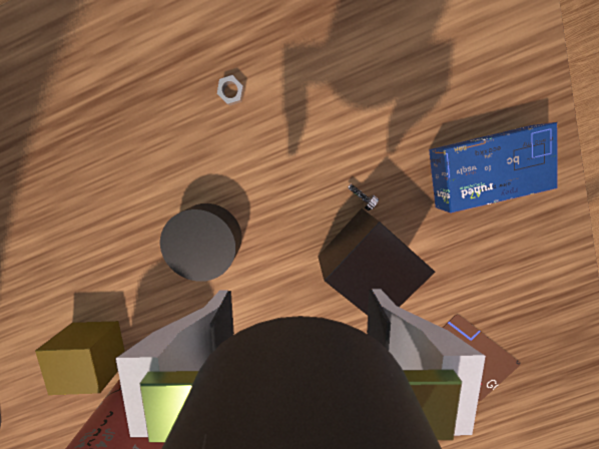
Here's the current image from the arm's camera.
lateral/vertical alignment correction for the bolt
0.049 m right, 0.042 m up.
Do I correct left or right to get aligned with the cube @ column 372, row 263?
Right.
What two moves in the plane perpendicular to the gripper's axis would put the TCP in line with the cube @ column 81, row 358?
0.162 m left, 0.072 m down.
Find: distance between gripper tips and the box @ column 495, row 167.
Approx. 0.172 m.
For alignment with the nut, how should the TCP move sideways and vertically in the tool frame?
0.053 m left, 0.118 m up.
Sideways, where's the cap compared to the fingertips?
0.070 m left.
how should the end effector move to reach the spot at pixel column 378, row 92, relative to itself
0.056 m right, 0.116 m up, 0.107 m forward.
